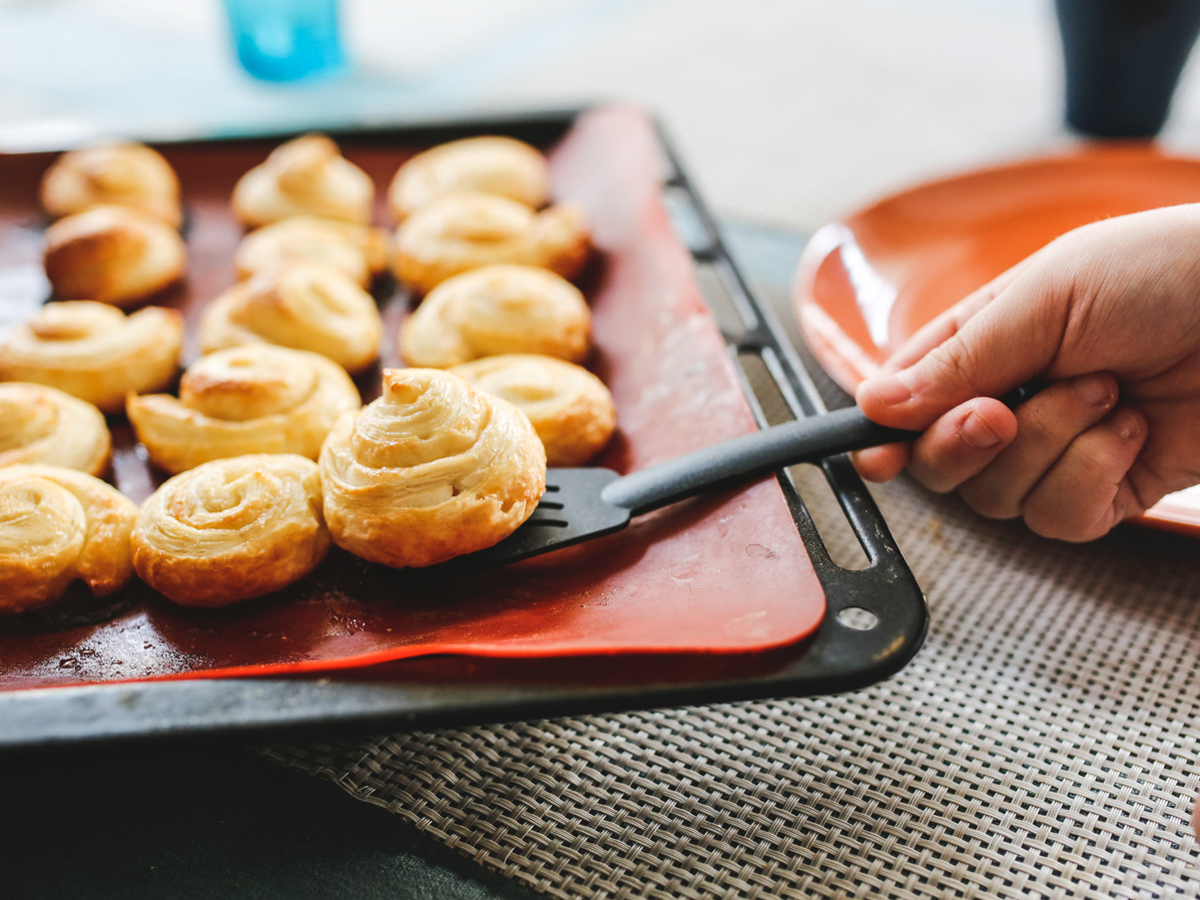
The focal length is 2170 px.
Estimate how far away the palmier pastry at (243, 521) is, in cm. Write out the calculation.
Edges: (131, 536), (330, 536)
Actual size ≈ 5.3 cm
Apparent size = 330 - 131 = 199 px
Depth = focal length * actual size / apparent size = 2170 * 5.3 / 199 = 57.8 cm
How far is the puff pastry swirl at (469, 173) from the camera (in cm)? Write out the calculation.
Edges: (390, 185), (548, 170)
Actual size ≈ 5.5 cm
Apparent size = sqrt((548 - 390)^2 + (185 - 170)^2) = 159 px
Depth = focal length * actual size / apparent size = 2170 * 5.5 / 159 = 75.1 cm
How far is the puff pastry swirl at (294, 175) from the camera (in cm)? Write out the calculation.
Edges: (234, 190), (374, 185)
Actual size ≈ 4.8 cm
Apparent size = sqrt((374 - 234)^2 + (190 - 185)^2) = 140 px
Depth = focal length * actual size / apparent size = 2170 * 4.8 / 140 = 74.4 cm
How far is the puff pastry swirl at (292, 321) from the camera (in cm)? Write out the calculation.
Edges: (205, 310), (383, 332)
Actual size ≈ 5.5 cm
Apparent size = sqrt((383 - 205)^2 + (332 - 310)^2) = 179 px
Depth = focal length * actual size / apparent size = 2170 * 5.5 / 179 = 66.7 cm
